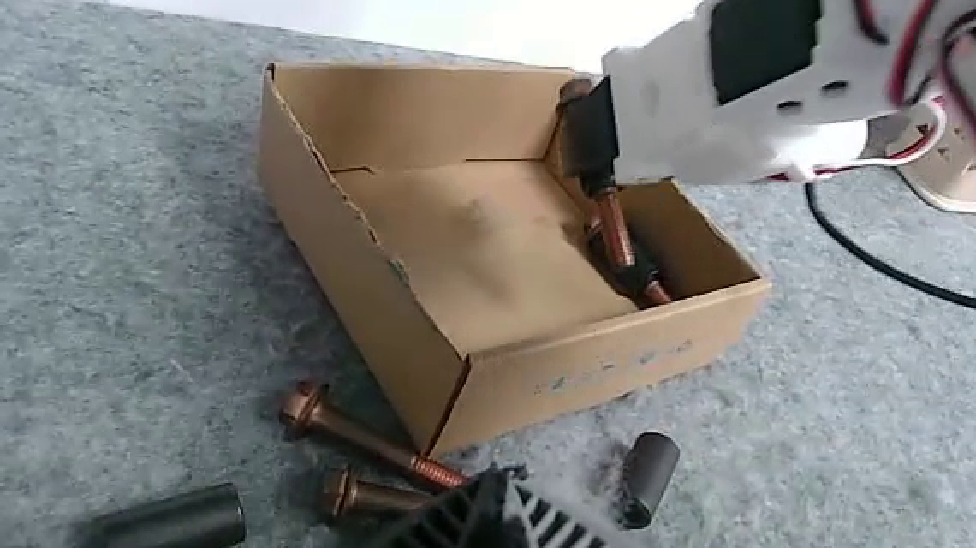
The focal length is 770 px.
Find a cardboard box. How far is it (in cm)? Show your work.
Location: (420, 194)
Endpoints: (412, 67), (610, 395)
Size in pixels = √((610 − 412)² + (395 − 67)²) = 383 px
Actual size ≈ 16.0 cm
Distance = focal length × actual size / size in pixels = 770 × 16.0 / 383 = 32.2 cm
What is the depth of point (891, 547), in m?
0.31
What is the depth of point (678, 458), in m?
0.29
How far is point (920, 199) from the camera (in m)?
0.53
